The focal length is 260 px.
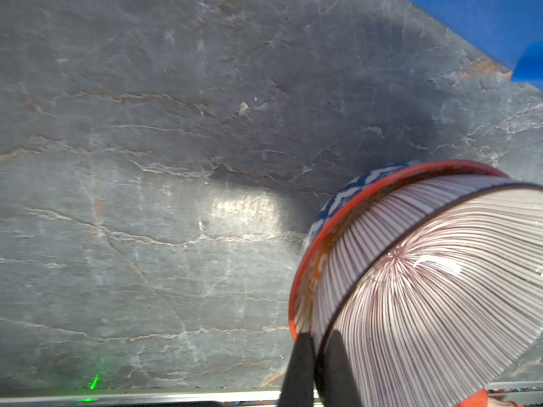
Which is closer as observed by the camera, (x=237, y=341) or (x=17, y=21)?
(x=17, y=21)

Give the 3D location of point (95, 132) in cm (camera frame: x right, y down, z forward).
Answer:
(-7.9, -3.1, 13.3)

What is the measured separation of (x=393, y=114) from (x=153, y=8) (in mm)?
120

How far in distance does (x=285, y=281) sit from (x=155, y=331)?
3.49 inches

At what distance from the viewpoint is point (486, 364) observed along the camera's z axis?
0.113 metres

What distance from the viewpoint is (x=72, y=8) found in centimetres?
11.5

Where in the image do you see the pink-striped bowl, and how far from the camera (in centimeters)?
(437, 293), 13.1 centimeters

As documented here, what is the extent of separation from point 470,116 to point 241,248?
0.507ft

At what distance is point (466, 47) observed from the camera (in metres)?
0.121

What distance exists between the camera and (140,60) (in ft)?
0.399

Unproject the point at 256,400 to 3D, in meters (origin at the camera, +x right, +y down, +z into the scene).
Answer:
(-0.011, 0.153, 0.221)

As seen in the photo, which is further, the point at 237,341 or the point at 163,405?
the point at 163,405

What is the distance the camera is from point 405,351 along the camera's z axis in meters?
0.129

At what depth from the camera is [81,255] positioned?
6.21 inches

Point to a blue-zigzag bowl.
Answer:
(342, 198)

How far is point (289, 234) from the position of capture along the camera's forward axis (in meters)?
0.159

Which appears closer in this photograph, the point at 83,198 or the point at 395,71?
the point at 395,71

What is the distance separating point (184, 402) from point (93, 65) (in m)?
0.220

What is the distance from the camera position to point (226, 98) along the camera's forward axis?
12.8 cm
